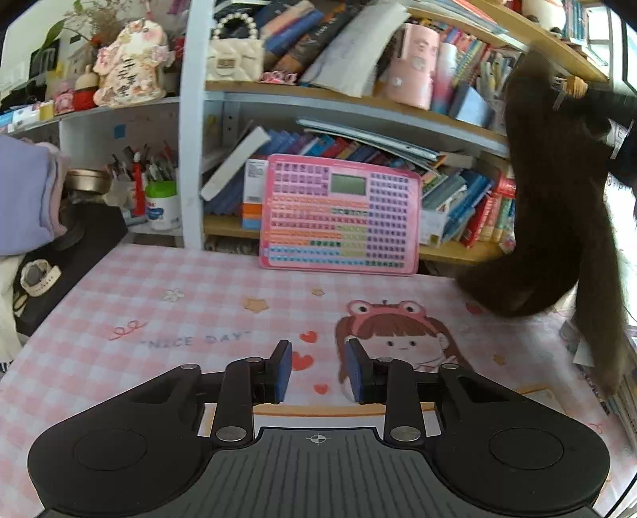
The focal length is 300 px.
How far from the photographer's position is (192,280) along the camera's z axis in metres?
0.483

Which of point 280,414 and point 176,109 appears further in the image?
point 176,109

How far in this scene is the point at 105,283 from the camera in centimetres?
43.3

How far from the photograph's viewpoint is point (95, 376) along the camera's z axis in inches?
11.05

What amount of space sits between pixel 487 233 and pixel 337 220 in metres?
0.457

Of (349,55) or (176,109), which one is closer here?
(349,55)

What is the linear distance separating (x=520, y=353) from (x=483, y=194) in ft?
1.214

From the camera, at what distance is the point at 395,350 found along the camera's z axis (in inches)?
16.08

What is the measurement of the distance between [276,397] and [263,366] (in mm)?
12

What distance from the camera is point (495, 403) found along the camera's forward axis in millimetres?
65

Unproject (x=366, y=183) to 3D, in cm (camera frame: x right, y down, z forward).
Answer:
(9.1, -17.6, 55.4)

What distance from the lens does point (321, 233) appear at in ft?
1.806

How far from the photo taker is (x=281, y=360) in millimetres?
107

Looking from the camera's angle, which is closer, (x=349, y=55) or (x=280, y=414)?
(x=280, y=414)

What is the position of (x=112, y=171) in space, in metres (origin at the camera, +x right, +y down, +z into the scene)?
(-0.562, -0.280, 0.633)

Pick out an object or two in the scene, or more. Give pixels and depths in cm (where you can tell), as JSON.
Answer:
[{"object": "pink toy keyboard", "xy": [340, 215], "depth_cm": 55.3}, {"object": "pink checked desk mat", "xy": [167, 319], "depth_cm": 39.4}, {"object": "brown garment", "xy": [557, 199]}, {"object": "bookshelf", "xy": [358, 102], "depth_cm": 45.2}, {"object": "lilac folded cloth", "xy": [28, 195]}]

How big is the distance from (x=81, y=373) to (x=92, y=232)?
0.329m

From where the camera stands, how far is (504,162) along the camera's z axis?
22.86 inches
